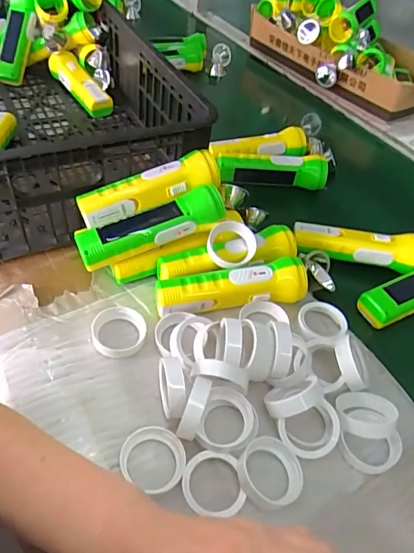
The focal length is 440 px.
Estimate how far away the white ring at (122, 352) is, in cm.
44.4
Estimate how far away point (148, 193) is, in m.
0.474
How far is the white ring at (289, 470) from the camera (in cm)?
35.7
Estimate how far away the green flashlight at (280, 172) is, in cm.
63.2
